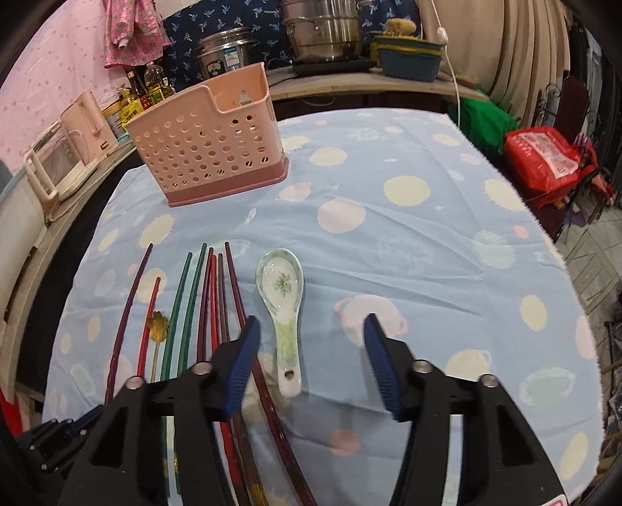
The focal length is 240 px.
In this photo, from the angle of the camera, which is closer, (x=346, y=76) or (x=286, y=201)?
(x=286, y=201)

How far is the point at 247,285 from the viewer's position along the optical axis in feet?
0.648

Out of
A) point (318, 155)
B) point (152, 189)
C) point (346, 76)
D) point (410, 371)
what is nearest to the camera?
point (410, 371)

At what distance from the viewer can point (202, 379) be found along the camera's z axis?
0.225 feet

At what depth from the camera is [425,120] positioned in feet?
1.204

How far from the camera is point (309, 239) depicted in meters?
0.217

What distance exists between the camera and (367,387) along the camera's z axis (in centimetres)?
13.6

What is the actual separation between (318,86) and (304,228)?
51.5 cm

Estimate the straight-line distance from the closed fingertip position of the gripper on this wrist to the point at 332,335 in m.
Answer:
0.037

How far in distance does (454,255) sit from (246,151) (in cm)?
24.4

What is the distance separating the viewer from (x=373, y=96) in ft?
1.928

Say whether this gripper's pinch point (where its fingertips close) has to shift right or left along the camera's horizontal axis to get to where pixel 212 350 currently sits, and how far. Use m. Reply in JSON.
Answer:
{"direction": "left", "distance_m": 0.077}

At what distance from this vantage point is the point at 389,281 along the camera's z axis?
17.9 cm

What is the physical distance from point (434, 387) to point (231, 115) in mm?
272

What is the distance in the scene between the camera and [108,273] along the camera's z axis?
244 mm

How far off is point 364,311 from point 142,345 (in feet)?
0.657

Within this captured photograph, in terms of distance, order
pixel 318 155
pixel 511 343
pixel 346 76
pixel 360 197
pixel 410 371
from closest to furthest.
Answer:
pixel 410 371, pixel 511 343, pixel 360 197, pixel 318 155, pixel 346 76

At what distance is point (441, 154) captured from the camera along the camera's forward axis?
0.919 ft

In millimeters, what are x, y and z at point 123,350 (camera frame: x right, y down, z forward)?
(-189, 88, 172)

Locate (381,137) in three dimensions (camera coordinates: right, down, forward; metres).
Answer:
(0.106, -0.192, 0.325)

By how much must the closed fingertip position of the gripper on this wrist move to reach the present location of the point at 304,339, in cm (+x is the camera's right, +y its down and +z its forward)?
(-0.7, 1.8, 3.3)

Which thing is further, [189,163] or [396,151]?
[396,151]

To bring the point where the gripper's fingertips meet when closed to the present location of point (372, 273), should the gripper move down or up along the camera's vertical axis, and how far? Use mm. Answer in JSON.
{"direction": "up", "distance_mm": 27}

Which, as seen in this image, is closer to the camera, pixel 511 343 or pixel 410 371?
pixel 410 371

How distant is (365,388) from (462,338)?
3.06 inches

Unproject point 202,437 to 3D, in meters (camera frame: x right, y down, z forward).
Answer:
(-0.029, 0.046, 0.045)

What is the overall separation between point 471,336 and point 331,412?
11.1 cm
